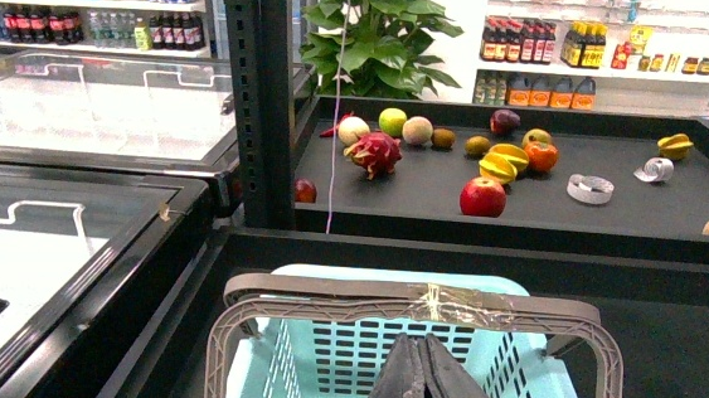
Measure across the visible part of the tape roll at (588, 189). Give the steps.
Physical size: about 10.2 cm
Opposite edges: (568, 186), (612, 193)
Size in the image = sqrt((612 - 568)^2 + (193 - 186)^2) = 45 px
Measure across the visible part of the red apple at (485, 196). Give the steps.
Physical size: about 9.3 cm
Opposite edges: (461, 195), (505, 198)
Size in the image = sqrt((505 - 461)^2 + (198 - 195)^2) = 44 px
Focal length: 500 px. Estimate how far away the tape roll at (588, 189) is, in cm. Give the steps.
Depth = focal length * physical size / size in the image = 500 * 10.2 / 45 = 113.3 cm
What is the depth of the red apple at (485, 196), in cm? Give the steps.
Depth = focal length * physical size / size in the image = 500 * 9.3 / 44 = 105.7 cm
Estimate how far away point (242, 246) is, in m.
0.890
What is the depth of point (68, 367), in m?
0.510
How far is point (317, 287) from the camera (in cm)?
35.9
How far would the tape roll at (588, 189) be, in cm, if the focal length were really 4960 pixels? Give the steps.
Depth = focal length * physical size / size in the image = 4960 * 10.2 / 45 = 1124.3 cm
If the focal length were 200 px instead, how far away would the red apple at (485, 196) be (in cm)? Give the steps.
Depth = focal length * physical size / size in the image = 200 * 9.3 / 44 = 42.3 cm
